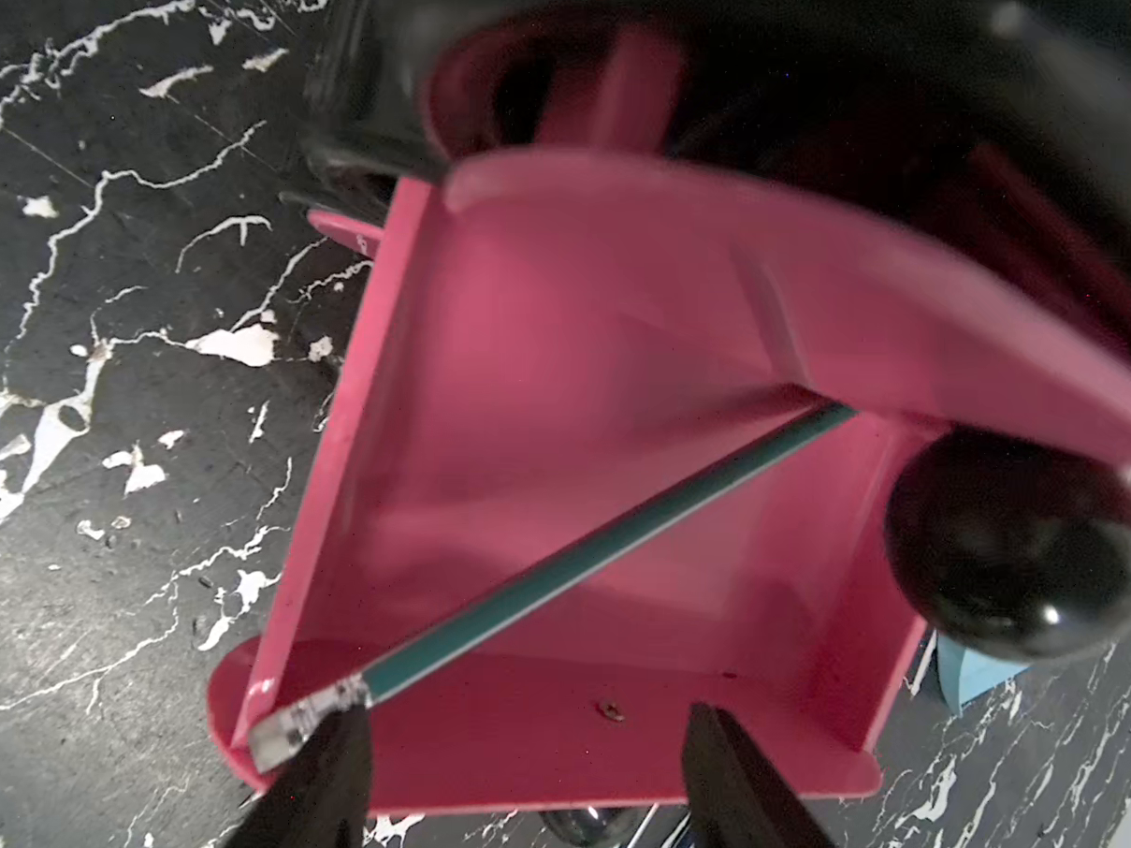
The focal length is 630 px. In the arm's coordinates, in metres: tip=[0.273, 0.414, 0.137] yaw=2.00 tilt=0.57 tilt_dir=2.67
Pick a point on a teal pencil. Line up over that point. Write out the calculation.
Teal pencil: at (593, 551)
Going straight down, the gripper lands at: (475, 657)
Gap right in the picture ≈ 0.026 m
Gap up in the picture ≈ 0.014 m
Picture right, in the arm's axes = (cos(yaw), sin(yaw)) = (cos(2.00), sin(2.00)) = (-0.416, 0.909)
Picture up, in the arm's axes = (-sin(yaw), cos(yaw)) = (-0.909, -0.416)
Move = gap right × picture right + gap up × picture up = 0.026 × (-0.416, 0.909) + 0.014 × (-0.909, -0.416) = (-0.024, 0.018) m
New position = tip + move = (0.273, 0.414) + (-0.024, 0.018) = (0.249, 0.432) m
Distance to move = √((-0.024)² + 0.018²) = 0.030 m
Lined up to begin with (within 0.02 m)? 0.030 ≥ 0.02, so no
